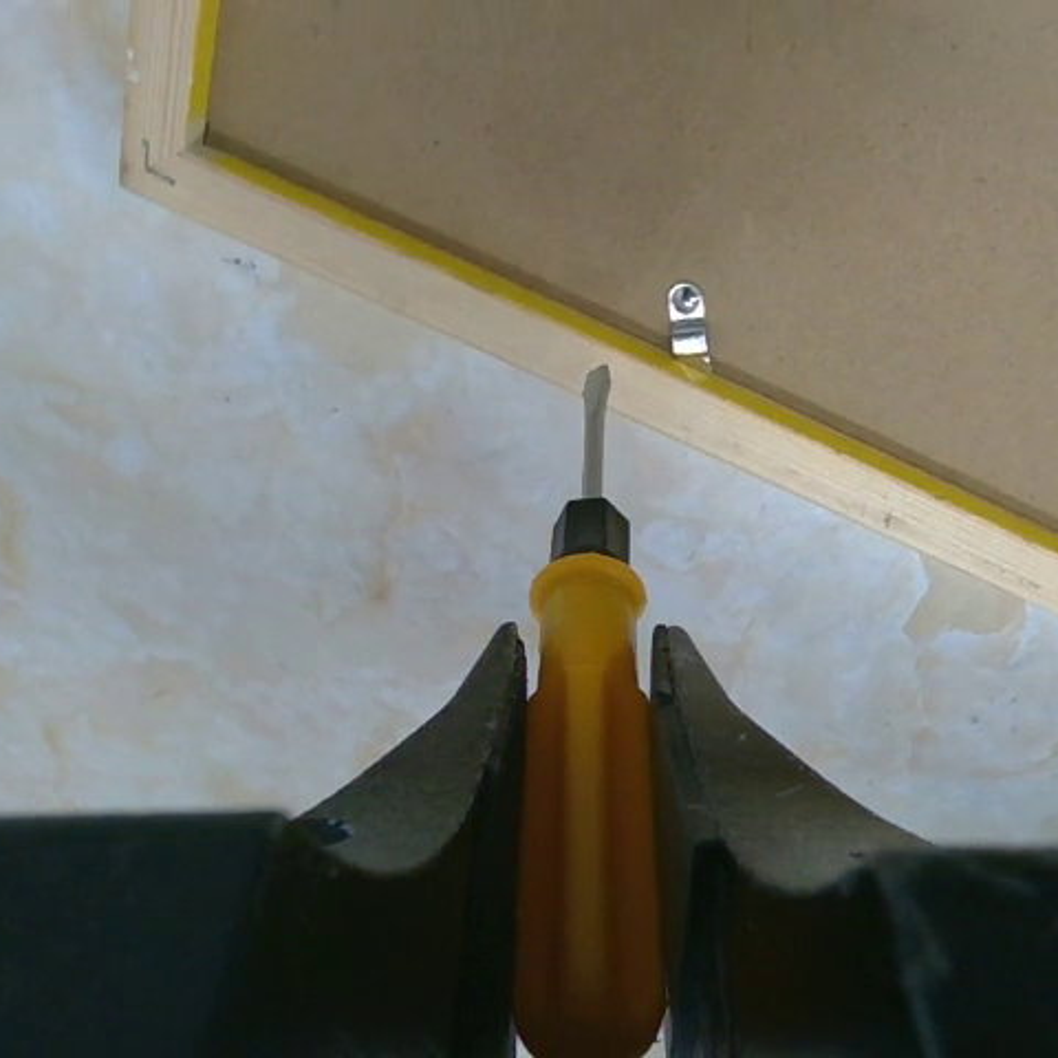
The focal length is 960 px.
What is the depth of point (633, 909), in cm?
9.9
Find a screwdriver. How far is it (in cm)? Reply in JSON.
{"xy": [591, 979], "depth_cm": 9.3}
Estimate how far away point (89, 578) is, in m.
0.318
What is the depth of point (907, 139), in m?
0.185
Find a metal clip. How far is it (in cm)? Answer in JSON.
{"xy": [688, 329], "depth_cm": 21.6}
